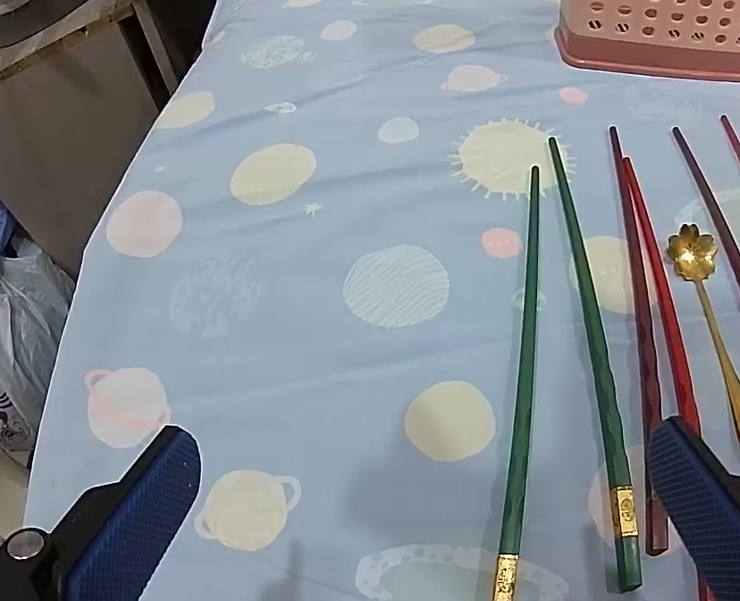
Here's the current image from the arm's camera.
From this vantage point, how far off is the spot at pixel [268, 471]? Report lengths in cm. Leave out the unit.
21.6

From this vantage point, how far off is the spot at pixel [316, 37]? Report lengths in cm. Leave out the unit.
41.7

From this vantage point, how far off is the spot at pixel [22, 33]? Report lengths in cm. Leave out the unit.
63.2

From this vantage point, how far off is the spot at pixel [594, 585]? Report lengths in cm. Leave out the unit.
16.8

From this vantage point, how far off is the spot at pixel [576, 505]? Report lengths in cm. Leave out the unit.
18.8

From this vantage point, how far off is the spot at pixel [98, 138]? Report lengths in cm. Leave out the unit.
74.4

